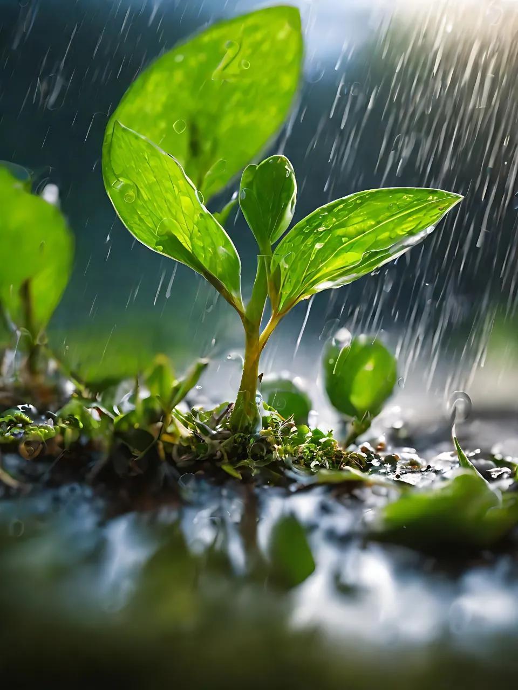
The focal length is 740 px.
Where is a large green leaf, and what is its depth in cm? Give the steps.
Pixel: (218, 95)
Opposite edges: (105, 144), (300, 26)
Size in the image = √((300 − 105)² + (144 − 26)²) = 228 px
Actual size ≈ 4.1 cm
Depth = focal length × actual size / size in the image = 740 × 4.1 / 228 = 13.3 cm
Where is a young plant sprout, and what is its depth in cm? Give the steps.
Pixel: (268, 220)
Opposite edges: (114, 206), (409, 248)
Size in the image = √((409 − 114)² + (248 − 206)²) = 298 px
Actual size ≈ 4.6 cm
Depth = focal length × actual size / size in the image = 740 × 4.6 / 298 = 11.4 cm
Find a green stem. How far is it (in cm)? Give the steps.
Pixel: (252, 357)
Opposite edges: (244, 433), (261, 256)
Size in the image = √((261 − 244)² + (433 − 256)²) = 178 px
Actual size ≈ 2.9 cm
Depth = focal length × actual size / size in the image = 740 × 2.9 / 178 = 12.1 cm
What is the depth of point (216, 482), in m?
0.119
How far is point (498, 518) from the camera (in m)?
0.094
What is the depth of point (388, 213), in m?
0.112
